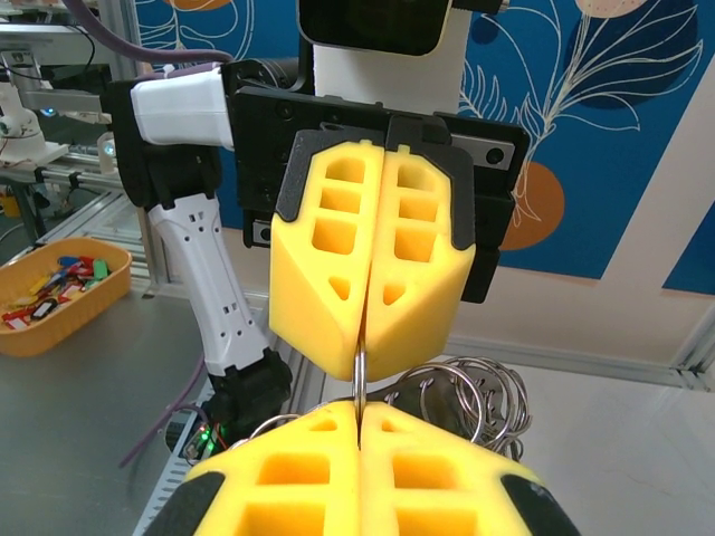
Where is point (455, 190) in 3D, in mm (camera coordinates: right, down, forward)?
(27, -21, 117)

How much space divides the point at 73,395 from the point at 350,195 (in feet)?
2.138

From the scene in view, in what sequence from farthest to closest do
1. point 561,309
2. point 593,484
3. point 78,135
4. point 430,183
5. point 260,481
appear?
point 78,135 > point 561,309 > point 593,484 > point 430,183 > point 260,481

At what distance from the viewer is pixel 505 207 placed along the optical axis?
15.8cm

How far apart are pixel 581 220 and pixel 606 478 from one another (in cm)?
38.1

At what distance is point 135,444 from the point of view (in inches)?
21.67

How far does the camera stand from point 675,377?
2.651ft

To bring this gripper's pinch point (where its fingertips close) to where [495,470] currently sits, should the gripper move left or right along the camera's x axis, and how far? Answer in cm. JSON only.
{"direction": "right", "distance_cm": 2.0}

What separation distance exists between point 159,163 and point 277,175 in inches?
12.72

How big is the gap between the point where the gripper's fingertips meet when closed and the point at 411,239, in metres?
0.045

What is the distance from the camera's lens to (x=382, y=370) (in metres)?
0.095

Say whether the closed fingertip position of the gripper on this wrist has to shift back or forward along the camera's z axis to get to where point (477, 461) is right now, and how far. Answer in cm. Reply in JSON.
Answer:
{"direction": "back", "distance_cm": 2.6}

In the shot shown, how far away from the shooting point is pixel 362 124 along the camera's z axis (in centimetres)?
14.1

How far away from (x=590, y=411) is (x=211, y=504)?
76.0 cm

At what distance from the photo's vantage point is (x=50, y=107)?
736mm

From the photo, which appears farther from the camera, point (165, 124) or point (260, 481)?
point (165, 124)

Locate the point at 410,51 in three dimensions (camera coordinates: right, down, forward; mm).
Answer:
(17, -67, 136)

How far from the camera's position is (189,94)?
1.099 feet

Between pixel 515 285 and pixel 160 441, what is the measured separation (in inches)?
24.17

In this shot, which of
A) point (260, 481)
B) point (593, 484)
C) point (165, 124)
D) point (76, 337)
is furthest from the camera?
point (76, 337)

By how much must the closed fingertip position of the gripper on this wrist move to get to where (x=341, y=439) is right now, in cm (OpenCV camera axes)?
(-0.4, -0.5, -2.0)

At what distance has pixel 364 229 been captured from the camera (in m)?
0.104

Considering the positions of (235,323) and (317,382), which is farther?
(317,382)

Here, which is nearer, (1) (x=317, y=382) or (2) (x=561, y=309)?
(1) (x=317, y=382)

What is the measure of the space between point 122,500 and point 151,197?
0.346 m

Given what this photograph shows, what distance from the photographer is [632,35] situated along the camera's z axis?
0.560 meters

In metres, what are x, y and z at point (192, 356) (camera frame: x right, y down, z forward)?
(-0.253, 0.138, 0.681)
